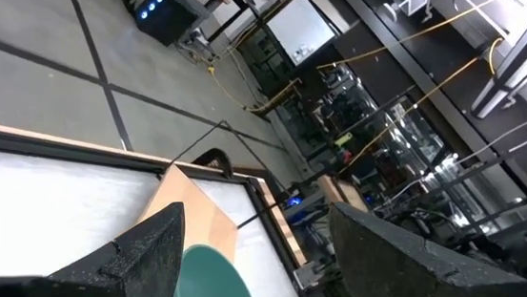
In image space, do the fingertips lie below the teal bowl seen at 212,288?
no
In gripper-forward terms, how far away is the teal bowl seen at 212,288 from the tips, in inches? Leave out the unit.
8.2
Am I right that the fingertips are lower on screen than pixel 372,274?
no
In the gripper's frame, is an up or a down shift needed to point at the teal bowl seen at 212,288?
down
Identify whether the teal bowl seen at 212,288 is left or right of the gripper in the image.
left
